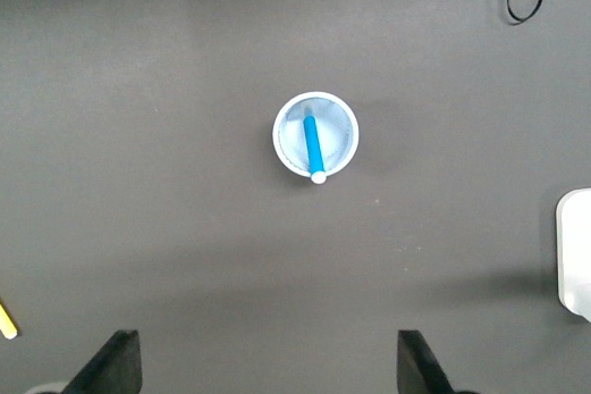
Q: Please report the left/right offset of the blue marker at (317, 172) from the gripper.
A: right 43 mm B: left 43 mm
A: A
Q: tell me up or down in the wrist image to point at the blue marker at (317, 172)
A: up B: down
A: A
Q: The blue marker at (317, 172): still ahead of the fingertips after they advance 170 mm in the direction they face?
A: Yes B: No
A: A
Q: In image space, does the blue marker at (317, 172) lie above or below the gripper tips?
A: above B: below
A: A
